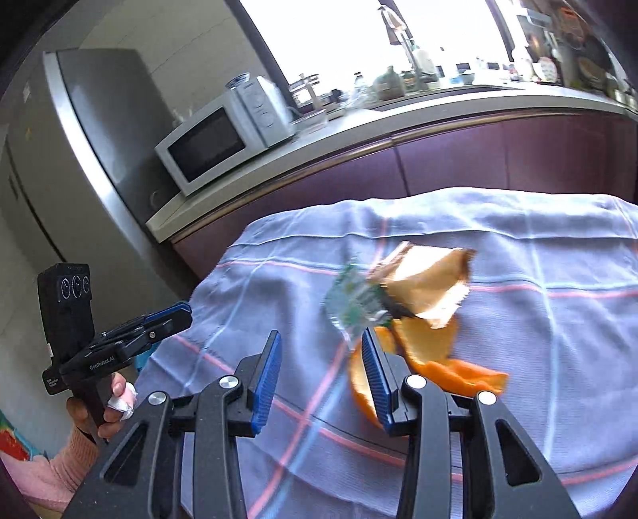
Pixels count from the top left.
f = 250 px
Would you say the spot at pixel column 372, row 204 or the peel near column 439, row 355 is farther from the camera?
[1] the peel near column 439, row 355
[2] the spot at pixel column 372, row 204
2
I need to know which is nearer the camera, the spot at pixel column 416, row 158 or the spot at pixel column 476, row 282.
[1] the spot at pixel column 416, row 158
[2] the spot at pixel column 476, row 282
2
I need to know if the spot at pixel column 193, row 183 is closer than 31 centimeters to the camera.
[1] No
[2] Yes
1
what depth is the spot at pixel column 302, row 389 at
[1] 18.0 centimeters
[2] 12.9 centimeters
1
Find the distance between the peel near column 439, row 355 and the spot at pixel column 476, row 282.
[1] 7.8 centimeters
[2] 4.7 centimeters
1
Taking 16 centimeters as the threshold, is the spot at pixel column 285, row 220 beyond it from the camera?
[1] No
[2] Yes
2
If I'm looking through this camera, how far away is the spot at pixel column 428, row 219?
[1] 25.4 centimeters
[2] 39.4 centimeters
1
